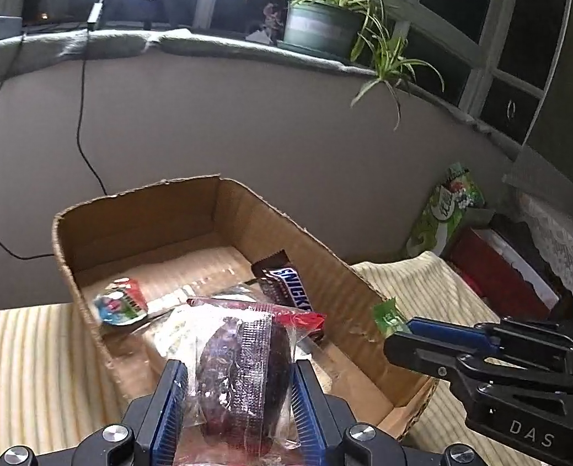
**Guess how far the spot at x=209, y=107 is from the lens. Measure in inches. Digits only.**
19.2

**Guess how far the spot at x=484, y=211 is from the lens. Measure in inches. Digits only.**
31.9

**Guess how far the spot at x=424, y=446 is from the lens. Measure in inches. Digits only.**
7.9

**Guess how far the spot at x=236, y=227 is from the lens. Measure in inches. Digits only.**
12.6

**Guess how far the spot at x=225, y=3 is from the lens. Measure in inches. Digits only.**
39.0

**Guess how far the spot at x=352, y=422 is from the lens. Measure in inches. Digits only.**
3.2

